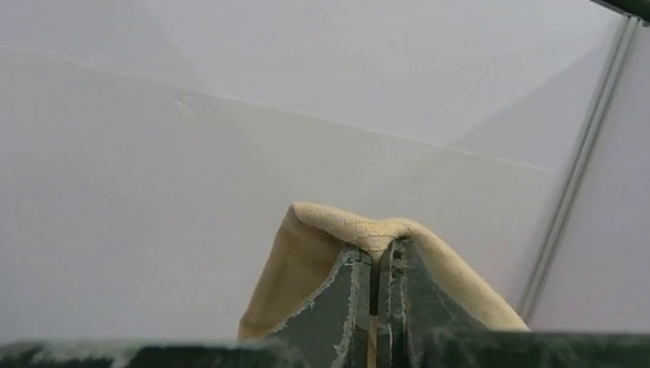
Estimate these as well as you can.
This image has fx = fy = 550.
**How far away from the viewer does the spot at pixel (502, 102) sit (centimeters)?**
Approx. 106.1 centimeters.

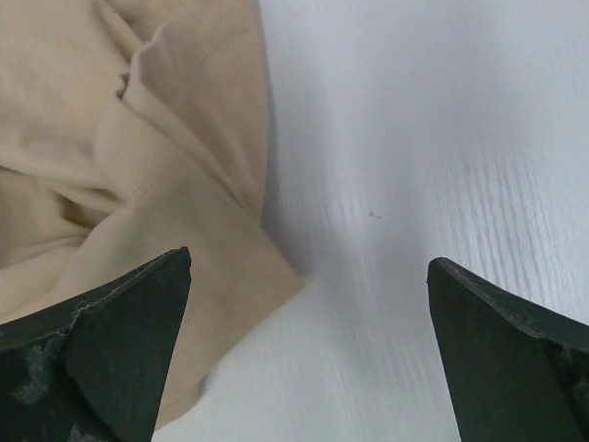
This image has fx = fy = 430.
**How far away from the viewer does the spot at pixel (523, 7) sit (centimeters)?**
Approx. 18.7 centimeters.

